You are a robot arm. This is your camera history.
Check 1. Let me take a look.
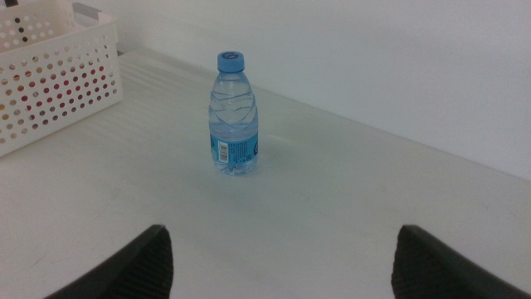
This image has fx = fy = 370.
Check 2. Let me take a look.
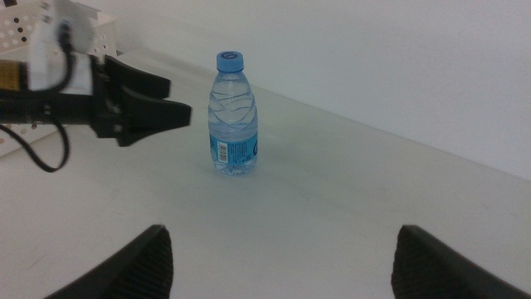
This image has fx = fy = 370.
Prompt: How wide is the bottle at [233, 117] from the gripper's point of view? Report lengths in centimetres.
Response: 6 cm

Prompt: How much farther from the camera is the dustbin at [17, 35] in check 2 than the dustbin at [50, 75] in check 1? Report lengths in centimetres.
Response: 10 cm

